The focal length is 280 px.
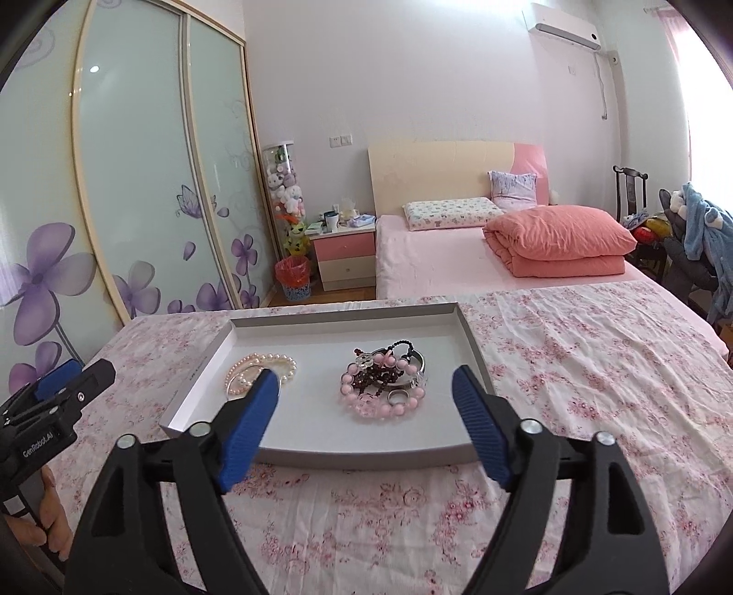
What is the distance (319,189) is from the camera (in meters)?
2.126

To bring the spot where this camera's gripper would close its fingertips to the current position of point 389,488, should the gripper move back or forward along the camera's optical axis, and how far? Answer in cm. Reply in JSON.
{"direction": "forward", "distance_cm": 5.5}

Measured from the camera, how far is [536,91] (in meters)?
1.573

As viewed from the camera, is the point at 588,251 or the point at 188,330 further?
the point at 588,251

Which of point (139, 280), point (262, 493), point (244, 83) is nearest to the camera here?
point (262, 493)

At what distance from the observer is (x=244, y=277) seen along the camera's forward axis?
1.769 meters

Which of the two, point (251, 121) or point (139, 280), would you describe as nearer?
point (139, 280)

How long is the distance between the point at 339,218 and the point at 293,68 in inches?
52.72

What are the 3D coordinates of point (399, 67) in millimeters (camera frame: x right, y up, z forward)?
(255, 1757, 1628)

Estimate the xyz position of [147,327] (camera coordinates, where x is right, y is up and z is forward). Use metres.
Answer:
(-0.473, -0.065, 0.476)

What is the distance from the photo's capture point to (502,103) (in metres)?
1.681

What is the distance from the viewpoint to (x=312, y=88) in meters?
1.732

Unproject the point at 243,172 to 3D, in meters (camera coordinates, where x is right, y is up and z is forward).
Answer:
(-0.889, 0.907, 1.775)

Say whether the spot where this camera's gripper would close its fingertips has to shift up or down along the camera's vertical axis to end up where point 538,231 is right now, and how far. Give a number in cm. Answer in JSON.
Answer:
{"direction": "up", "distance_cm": 30.5}

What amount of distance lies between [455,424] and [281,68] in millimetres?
2518

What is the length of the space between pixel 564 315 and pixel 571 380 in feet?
0.451

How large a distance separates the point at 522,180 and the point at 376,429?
87.77 inches

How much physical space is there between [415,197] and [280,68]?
1.568 metres

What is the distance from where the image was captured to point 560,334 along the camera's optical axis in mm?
307

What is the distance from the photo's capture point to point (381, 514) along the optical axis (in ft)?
0.538

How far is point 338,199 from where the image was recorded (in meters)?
2.158

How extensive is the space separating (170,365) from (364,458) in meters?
0.346

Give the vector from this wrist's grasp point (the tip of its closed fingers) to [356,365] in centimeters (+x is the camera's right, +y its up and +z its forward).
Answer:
(-1.1, -3.6, 16.6)

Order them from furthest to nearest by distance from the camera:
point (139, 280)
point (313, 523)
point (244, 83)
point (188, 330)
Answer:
point (244, 83) → point (139, 280) → point (188, 330) → point (313, 523)

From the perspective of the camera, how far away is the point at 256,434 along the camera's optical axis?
0.273ft

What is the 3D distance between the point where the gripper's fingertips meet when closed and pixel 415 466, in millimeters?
121

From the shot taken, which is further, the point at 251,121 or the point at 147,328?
the point at 251,121
